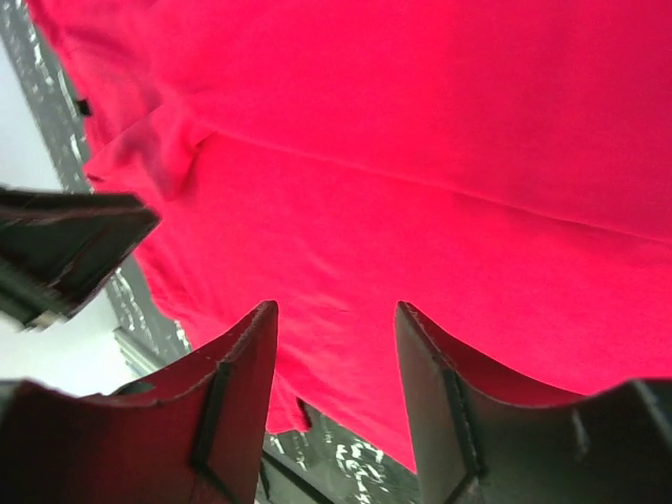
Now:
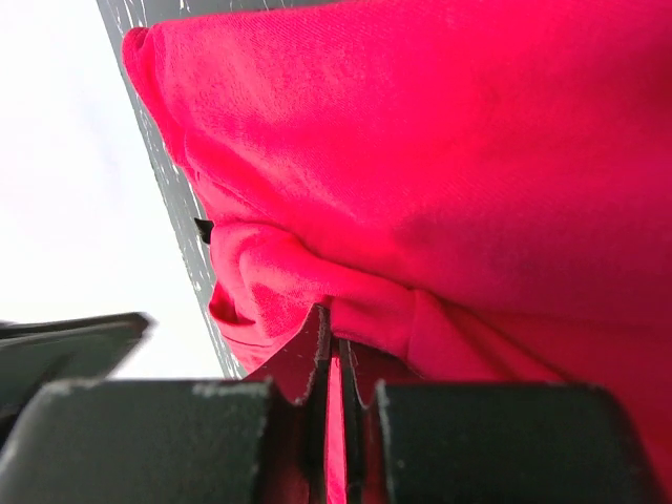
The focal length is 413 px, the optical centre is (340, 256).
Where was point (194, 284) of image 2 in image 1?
hidden
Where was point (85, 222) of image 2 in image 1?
out of view
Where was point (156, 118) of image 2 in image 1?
[38, 20]
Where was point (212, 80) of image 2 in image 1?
out of view
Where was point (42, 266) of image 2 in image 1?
out of view
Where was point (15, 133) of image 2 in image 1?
out of view
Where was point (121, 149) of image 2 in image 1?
out of view
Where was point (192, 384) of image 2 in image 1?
on the gripper
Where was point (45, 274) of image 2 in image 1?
out of view
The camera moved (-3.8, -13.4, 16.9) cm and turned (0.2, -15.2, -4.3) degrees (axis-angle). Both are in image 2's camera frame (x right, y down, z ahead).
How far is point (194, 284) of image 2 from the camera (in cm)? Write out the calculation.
In image 1: hidden, so can't triangulate
Estimated depth ≈ 47.0 cm
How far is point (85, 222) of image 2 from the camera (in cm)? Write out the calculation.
In image 1: out of view, so can't triangulate
Estimated depth ≈ 43.9 cm
